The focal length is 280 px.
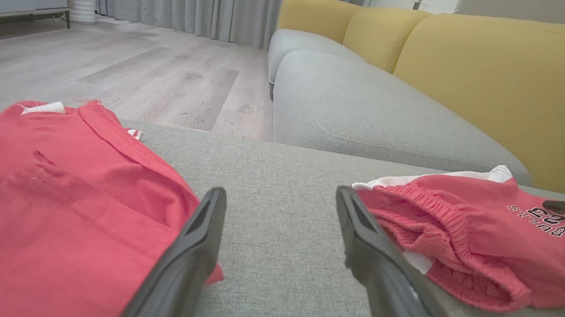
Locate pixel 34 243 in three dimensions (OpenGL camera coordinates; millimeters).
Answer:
(-117, -40, -125)

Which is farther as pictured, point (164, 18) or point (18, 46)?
point (164, 18)

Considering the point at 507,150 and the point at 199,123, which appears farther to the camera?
the point at 199,123

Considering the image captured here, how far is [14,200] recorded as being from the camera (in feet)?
0.445

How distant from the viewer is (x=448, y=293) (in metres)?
0.202

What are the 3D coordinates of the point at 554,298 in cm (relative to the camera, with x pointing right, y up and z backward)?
(20.3, -10.4, -19.6)

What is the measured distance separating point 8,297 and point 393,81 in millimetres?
1232

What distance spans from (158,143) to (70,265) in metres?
0.206

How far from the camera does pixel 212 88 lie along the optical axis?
1.701 m

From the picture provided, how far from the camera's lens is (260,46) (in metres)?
3.400

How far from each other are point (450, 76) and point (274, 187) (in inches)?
42.57

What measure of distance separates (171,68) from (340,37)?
4.902 ft

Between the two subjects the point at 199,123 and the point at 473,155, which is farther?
the point at 199,123

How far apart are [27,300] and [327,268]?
170 millimetres

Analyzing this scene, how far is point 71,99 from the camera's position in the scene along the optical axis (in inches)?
46.28

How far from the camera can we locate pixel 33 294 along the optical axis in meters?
0.112

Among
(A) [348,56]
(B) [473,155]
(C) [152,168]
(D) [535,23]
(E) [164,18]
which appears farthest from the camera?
(E) [164,18]

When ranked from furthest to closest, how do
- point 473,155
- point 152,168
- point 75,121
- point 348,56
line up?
point 348,56 > point 473,155 > point 75,121 > point 152,168

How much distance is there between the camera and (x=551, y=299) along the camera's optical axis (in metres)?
0.197

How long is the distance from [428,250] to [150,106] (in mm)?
1329

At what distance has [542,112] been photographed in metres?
0.696

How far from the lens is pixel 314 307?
172mm

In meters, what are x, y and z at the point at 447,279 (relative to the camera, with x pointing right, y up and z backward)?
(0.124, -0.092, -0.205)
